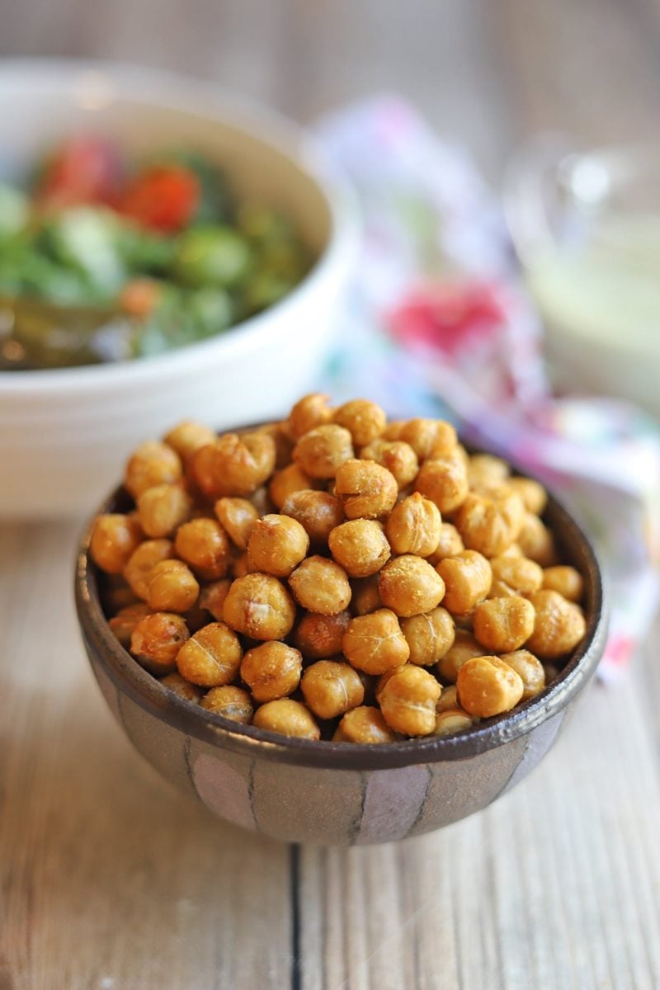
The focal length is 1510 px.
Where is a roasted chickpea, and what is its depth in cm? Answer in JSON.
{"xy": [211, 655], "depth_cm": 26.2}
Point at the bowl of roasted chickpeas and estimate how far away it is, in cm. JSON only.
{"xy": [337, 619], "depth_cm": 26.7}
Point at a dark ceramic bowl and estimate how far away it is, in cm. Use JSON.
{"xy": [337, 770], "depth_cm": 24.8}
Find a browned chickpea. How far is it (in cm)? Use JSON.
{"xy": [233, 464], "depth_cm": 28.2}
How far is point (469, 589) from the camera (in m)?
0.268
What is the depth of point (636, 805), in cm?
31.5
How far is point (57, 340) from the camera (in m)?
0.360
